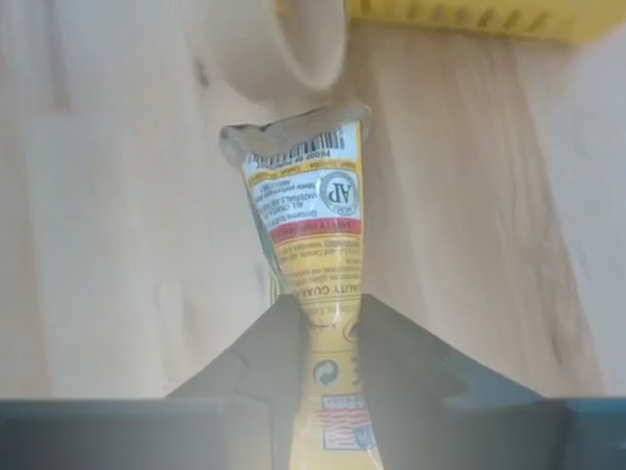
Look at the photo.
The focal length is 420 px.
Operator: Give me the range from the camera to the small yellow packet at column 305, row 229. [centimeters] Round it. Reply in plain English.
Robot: The distance from the camera to the small yellow packet at column 305, row 229 comes out to 10 cm.
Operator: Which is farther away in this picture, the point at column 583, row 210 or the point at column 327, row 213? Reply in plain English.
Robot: Comparing the point at column 327, row 213 and the point at column 583, row 210, the more distant object is the point at column 583, row 210.
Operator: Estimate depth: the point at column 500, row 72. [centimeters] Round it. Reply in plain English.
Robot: From the look of it, the point at column 500, row 72 is 14 cm from the camera.
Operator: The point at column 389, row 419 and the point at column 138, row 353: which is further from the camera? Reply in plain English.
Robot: Out of the point at column 389, row 419 and the point at column 138, row 353, the one further from the camera is the point at column 138, row 353.
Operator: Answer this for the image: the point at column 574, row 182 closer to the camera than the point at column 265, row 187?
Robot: No
